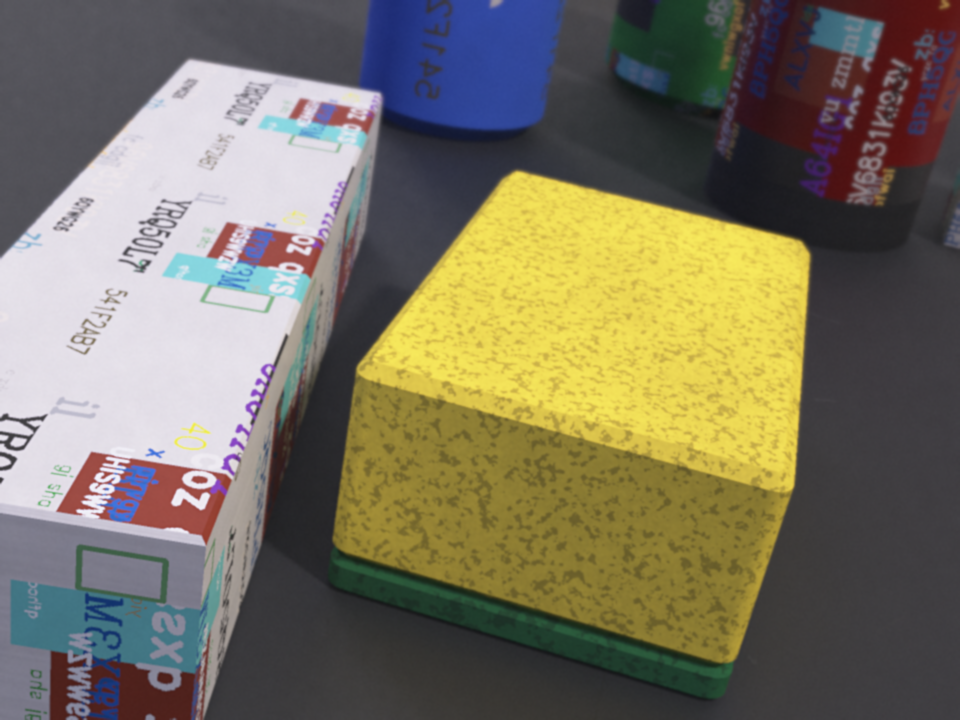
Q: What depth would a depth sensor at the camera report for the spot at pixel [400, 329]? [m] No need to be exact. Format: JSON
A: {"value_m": 0.20}
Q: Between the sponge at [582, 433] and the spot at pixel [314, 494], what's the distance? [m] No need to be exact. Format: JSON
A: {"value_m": 0.06}
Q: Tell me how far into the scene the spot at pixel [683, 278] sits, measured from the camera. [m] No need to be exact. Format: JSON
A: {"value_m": 0.23}
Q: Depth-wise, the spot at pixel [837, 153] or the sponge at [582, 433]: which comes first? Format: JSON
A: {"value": "sponge at [582, 433]"}
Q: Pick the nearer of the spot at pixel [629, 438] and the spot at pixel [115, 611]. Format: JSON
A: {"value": "spot at pixel [115, 611]"}
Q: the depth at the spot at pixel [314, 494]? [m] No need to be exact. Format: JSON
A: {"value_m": 0.23}
